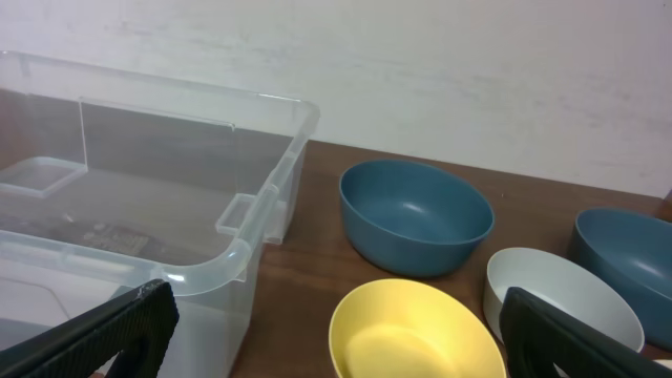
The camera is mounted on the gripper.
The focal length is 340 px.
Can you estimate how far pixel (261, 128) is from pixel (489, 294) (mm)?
It comes to 287 millimeters.
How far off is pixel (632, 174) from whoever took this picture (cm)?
I'd say 59.1 centimeters.
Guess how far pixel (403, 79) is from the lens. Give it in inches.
It's roughly 21.0 inches from the lens.
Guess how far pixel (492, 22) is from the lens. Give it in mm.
The camera is 488 millimeters from pixel (492, 22).
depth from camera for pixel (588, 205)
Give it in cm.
Estimated at 54.7 centimeters.
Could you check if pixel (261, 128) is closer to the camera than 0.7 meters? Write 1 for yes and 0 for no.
1
